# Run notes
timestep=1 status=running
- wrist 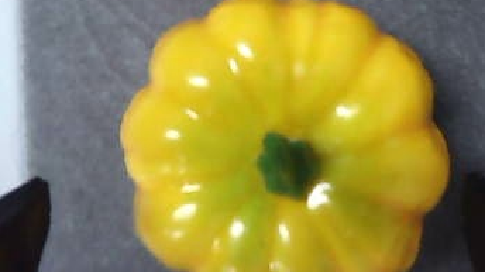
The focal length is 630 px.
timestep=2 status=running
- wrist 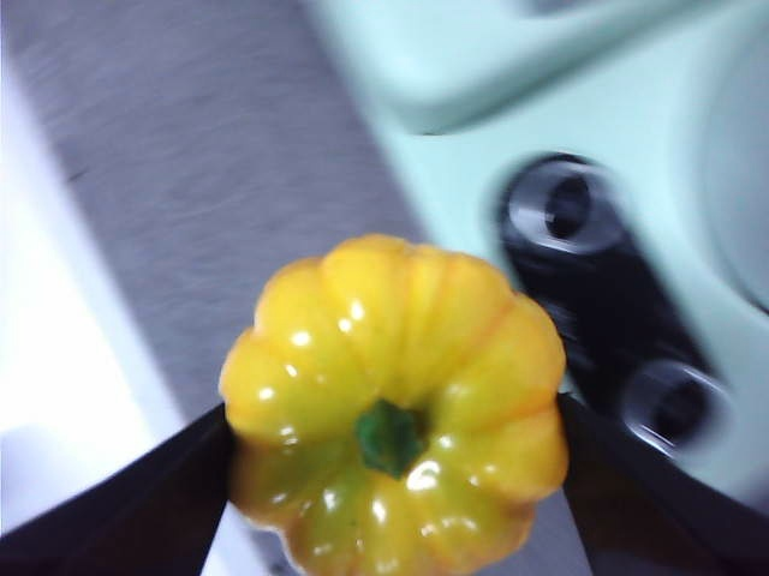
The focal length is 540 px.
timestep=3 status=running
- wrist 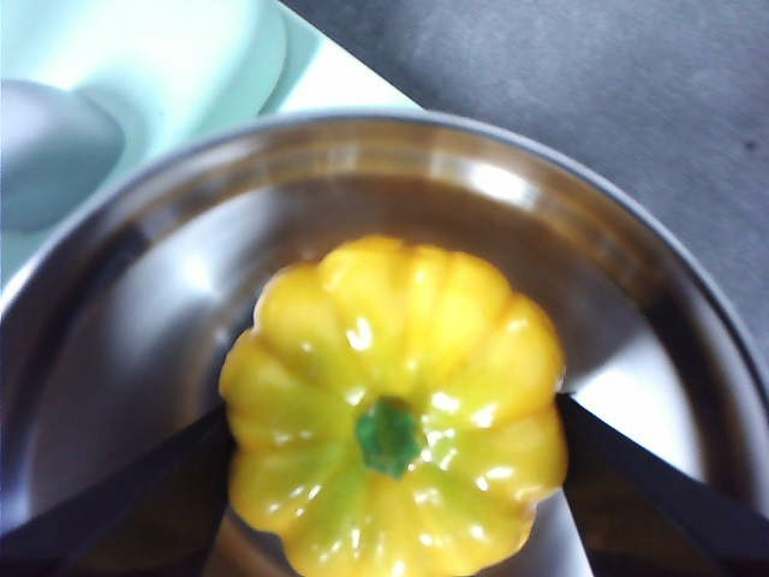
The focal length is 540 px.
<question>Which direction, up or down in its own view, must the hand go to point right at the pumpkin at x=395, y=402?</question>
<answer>Up</answer>
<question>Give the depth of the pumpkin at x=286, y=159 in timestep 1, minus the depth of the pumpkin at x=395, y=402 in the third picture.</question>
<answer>4 centimetres</answer>
